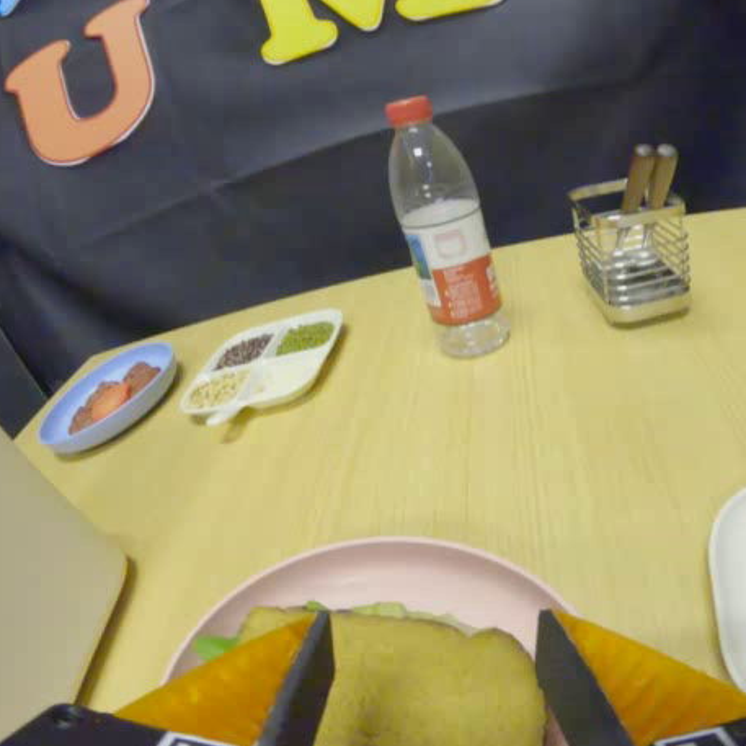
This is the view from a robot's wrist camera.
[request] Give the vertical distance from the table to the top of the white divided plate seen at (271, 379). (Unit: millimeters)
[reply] It reaches 19 millimetres.
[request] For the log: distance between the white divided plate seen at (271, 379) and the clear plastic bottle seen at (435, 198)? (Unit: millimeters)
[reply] I get 239 millimetres.
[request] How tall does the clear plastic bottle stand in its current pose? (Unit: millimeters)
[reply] It stands 227 millimetres high.
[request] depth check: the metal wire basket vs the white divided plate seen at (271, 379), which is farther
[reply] the white divided plate
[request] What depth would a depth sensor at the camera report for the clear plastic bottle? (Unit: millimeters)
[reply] Its depth is about 355 millimetres.
